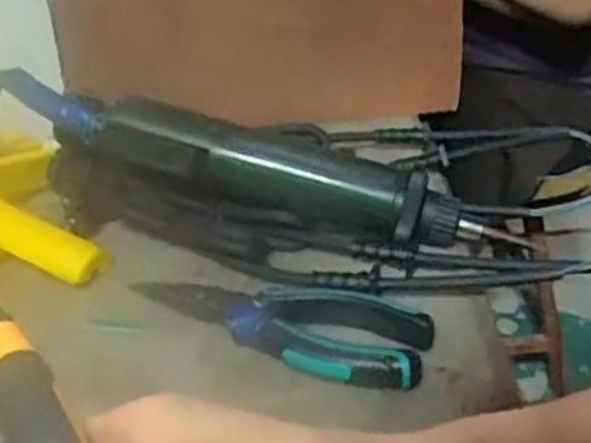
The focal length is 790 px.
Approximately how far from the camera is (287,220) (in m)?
0.442

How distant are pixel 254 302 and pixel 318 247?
6.6 centimetres

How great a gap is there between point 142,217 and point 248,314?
120mm

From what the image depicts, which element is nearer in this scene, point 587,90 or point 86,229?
point 86,229

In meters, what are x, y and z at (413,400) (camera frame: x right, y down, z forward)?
(0.053, 0.080, 0.354)

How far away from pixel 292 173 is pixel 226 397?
0.133m

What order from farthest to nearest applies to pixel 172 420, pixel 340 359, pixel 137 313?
1. pixel 137 313
2. pixel 340 359
3. pixel 172 420

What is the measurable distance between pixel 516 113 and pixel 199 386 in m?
0.809

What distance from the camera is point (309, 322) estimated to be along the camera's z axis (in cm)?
39.1

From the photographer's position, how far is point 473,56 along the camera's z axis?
995 millimetres

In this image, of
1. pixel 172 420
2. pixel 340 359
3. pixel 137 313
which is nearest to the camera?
pixel 172 420

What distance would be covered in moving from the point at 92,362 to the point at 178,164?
116mm

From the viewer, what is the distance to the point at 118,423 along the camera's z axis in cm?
22.3

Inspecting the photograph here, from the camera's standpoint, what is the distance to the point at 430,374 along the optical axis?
0.365 metres

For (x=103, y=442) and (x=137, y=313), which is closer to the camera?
(x=103, y=442)

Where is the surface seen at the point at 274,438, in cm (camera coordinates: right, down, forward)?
(-0.6, 5.8, 21.2)

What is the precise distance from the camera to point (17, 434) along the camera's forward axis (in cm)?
21.5

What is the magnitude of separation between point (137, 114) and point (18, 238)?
0.325ft

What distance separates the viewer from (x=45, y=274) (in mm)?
433

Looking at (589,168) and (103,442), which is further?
(589,168)

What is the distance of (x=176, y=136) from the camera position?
0.431m

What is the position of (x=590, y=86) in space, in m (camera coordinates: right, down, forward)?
(0.389, -0.178, 1.052)

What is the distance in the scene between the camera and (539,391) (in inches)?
59.35
